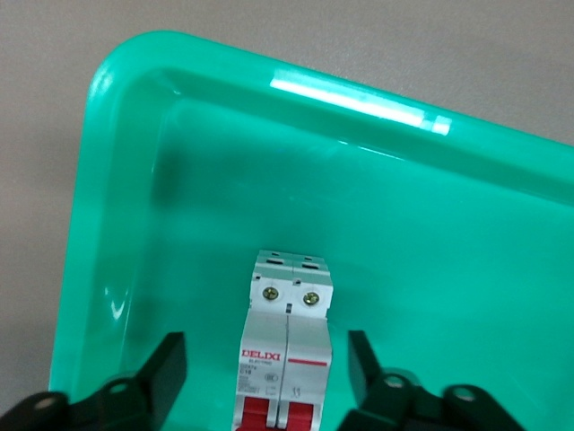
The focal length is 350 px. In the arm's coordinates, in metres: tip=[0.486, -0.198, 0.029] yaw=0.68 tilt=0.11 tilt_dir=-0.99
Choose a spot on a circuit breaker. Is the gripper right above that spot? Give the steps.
Circuit breaker: pixel (287, 351)
Spot straight below the gripper: (266, 343)
Gap right in the image ≈ 0.011 m
Gap up in the image ≈ 0.015 m (measured in the arm's xy plane; from this camera angle, the point appears below the landing spot)
Image right, in the arm's axes = (cos(yaw), sin(yaw)) = (cos(0.68), sin(0.68)) = (0.778, 0.629)
Image up, in the arm's axes = (-sin(yaw), cos(yaw)) = (-0.629, 0.778)
Move = gap right × image right + gap up × image up = 0.011 × (0.778, 0.629) + 0.015 × (-0.629, 0.778) = (-0.001, 0.019) m
Goal = tip + move = (0.486, -0.198) + (-0.001, 0.019) = (0.485, -0.179) m
Length of the move = √((-0.001)² + 0.019²) = 0.019 m
Lined up (within 0.02 m)? 0.019 < 0.02, so yes
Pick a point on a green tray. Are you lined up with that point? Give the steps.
Green tray: pixel (117, 180)
Spot straight below the gripper: (266, 343)
Gap right in the image ≈ -0.068 m
Gap up in the image ≈ 0.077 m
Image right, in the arm's axes = (cos(yaw), sin(yaw)) = (cos(0.68), sin(0.68)) = (0.778, 0.629)
Image up, in the arm's axes = (-sin(yaw), cos(yaw)) = (-0.629, 0.778)
Move = gap right × image right + gap up × image up = -0.068 × (0.778, 0.629) + 0.077 × (-0.629, 0.778) = (-0.101, 0.017) m
Goal = tip + move = (0.486, -0.198) + (-0.101, 0.017) = (0.385, -0.181) m
Length of the move = √((-0.101)² + 0.017²) = 0.102 m
Lined up (within 0.02 m)? 0.102 ≥ 0.02, so no
